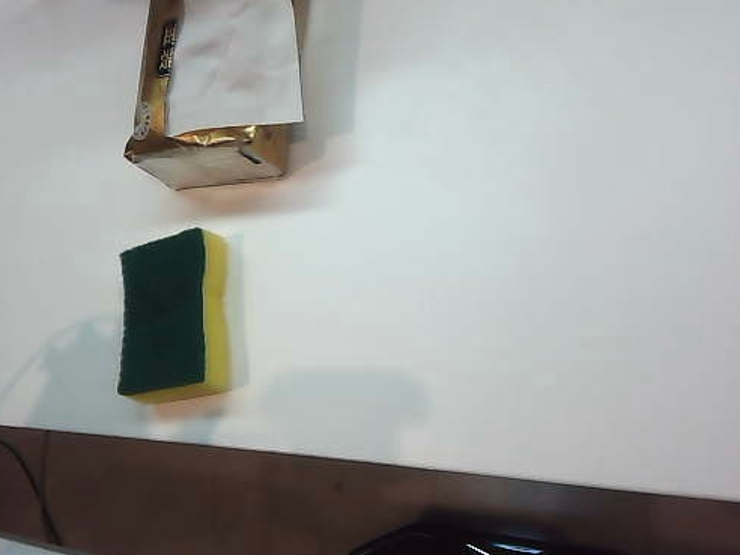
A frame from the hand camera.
Input: Measure how far the brown cardboard box at pixel <220, 155> and the sponge at pixel <176, 331> are from each other. (Unit: cm)
Output: That's roughly 11 cm.
Input: Let's figure out how wide the sponge at pixel <176, 331> is. (Unit: cm)
Output: My estimate is 7 cm.
Input: Along whichever side is longest, how long is the sponge at pixel <176, 331>? (Unit: cm)
Output: My estimate is 11 cm.
